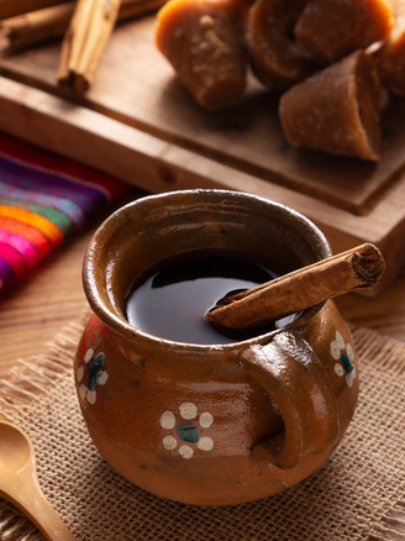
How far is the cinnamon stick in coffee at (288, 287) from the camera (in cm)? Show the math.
Opposite edges: (212, 324), (383, 259)
Actual span ≈ 5.8 cm
Span in the image = √((383 - 212)² + (324 - 259)²) = 183 px
Focal length ≈ 1860 px
Depth = focal length × actual span / span in the image = 1860 × 5.8 / 183 = 59.0 cm
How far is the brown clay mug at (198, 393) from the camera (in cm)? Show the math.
Opposite edges: (216, 189), (216, 506)
Actual span ≈ 10.4 cm
Span in the image = 506 - 189 = 317 px
Depth = focal length × actual span / span in the image = 1860 × 10.4 / 317 = 61.0 cm
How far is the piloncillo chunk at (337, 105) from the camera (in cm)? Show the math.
Opposite edges: (361, 49), (361, 160)
Actual span ≈ 4.4 cm
Span in the image = 160 - 49 = 111 px
Depth = focal length × actual span / span in the image = 1860 × 4.4 / 111 = 73.7 cm
